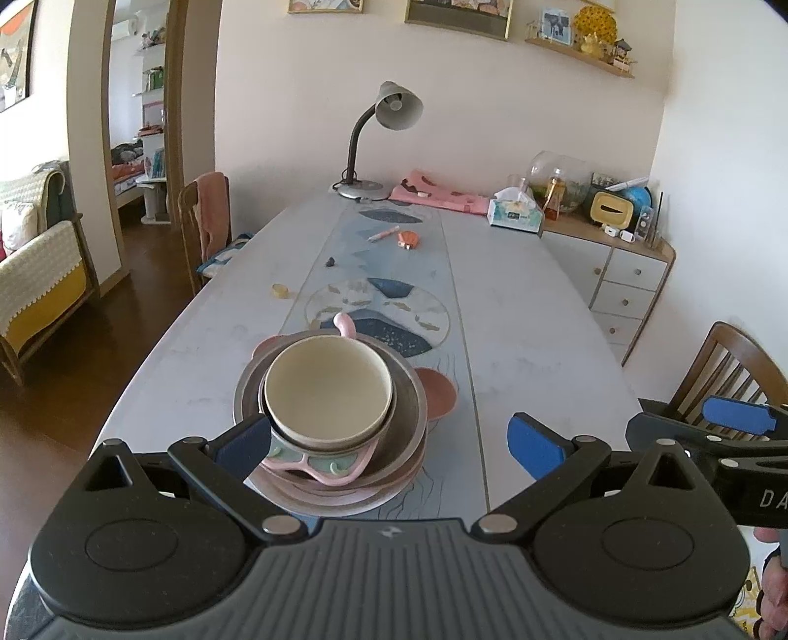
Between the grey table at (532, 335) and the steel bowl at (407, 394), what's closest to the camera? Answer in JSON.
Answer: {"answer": "steel bowl"}
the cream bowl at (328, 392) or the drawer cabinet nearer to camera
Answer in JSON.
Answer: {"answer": "cream bowl"}
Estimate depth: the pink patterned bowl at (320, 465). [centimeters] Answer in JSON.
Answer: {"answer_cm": 27.9}
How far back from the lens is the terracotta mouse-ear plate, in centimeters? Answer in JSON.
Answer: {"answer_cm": 40.9}
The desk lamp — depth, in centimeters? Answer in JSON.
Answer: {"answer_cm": 95.1}
